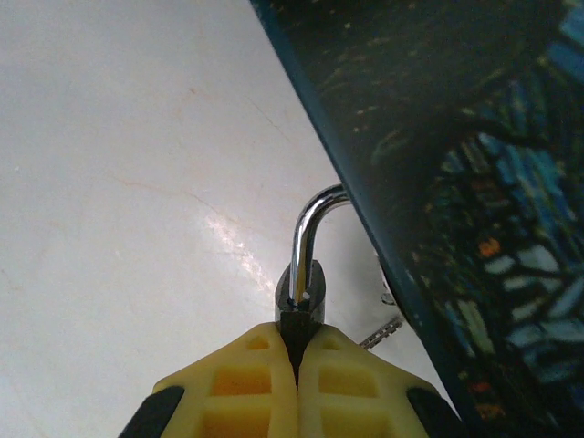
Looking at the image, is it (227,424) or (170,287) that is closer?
(227,424)

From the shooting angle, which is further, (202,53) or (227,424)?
(202,53)

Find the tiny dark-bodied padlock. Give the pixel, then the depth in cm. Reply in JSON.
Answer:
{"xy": [300, 290], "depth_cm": 8.3}

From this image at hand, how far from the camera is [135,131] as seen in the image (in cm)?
17.0

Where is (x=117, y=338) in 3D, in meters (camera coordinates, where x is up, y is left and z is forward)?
(-0.065, 0.091, 0.189)

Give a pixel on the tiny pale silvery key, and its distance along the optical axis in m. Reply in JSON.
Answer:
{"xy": [381, 334], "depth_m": 0.132}

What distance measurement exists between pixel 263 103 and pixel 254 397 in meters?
0.111

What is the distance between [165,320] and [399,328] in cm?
11.0

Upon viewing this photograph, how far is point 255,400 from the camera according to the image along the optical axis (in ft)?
0.198

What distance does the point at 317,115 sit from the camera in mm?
60

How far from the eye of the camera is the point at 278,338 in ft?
0.274

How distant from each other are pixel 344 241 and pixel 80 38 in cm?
16.6

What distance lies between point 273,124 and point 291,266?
7.6 centimetres

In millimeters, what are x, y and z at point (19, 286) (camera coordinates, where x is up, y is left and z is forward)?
(-43, 167, 219)

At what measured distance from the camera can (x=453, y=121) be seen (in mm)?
50

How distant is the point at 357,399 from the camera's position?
0.061m

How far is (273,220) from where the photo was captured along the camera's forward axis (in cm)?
14.5

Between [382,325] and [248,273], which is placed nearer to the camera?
[382,325]

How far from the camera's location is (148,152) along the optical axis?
16.7 cm
